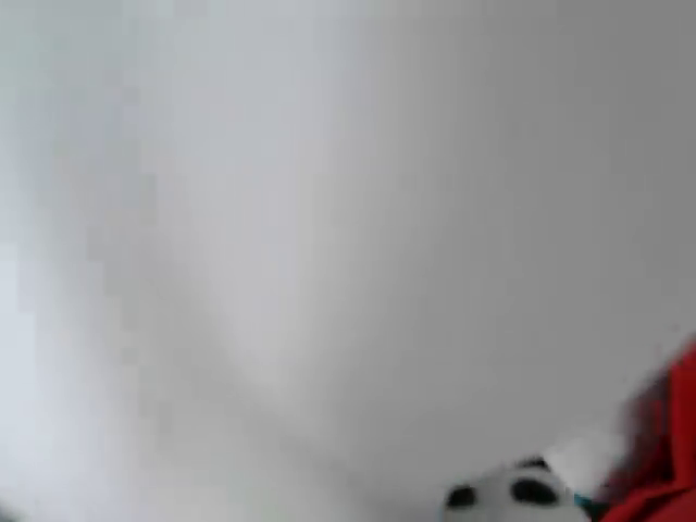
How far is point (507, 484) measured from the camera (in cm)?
7.4

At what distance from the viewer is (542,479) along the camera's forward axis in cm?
7.5
